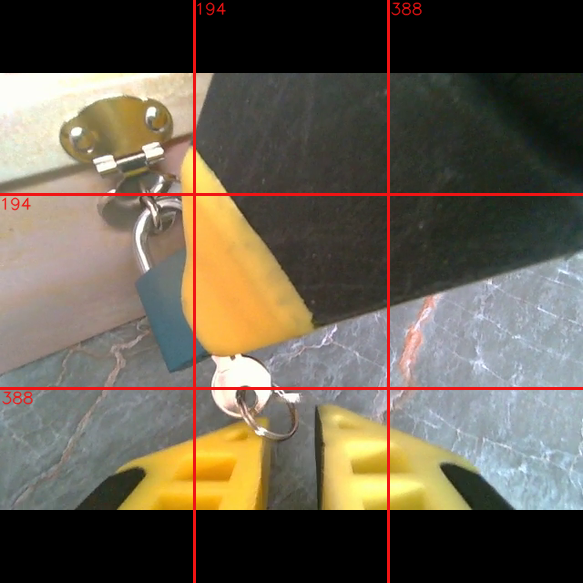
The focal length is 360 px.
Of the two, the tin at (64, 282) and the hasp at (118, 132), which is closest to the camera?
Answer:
The hasp
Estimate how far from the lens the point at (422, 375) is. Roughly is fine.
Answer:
13 centimetres
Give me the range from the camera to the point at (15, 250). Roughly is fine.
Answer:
9 centimetres
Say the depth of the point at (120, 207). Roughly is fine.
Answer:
9 centimetres
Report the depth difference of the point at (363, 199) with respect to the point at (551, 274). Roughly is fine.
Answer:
-11 centimetres
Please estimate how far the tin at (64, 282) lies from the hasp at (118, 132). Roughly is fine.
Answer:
5 centimetres
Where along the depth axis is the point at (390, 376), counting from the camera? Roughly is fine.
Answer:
13 centimetres
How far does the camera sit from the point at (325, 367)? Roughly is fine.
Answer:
13 centimetres
